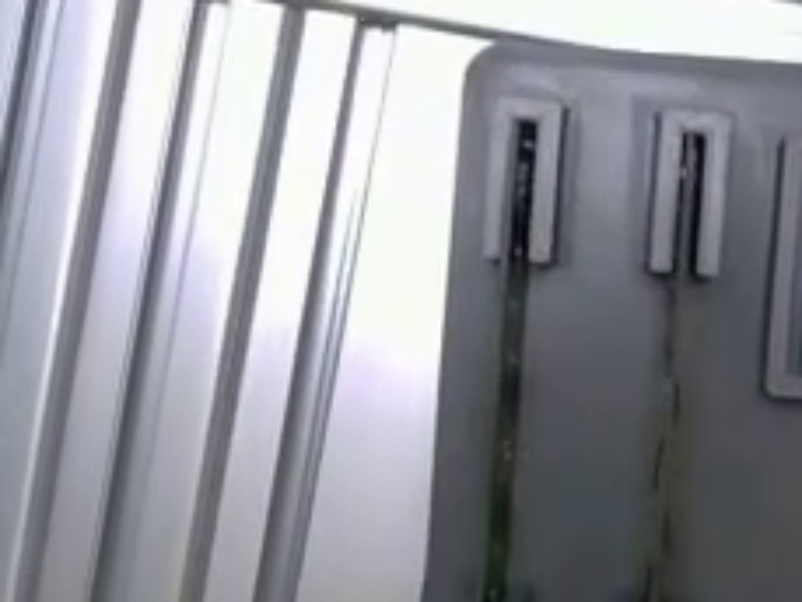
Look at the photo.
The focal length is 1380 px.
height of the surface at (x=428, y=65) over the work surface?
About 0.0 cm.
